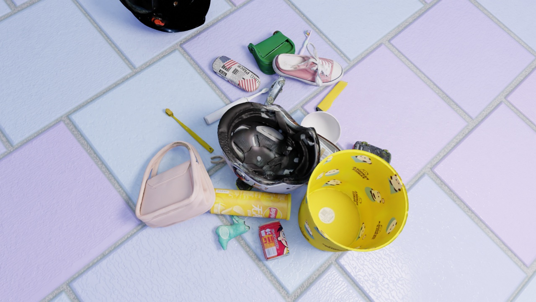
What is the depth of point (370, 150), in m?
1.111
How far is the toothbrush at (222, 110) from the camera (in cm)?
115.6
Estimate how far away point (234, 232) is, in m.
1.016
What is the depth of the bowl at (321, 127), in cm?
113.1
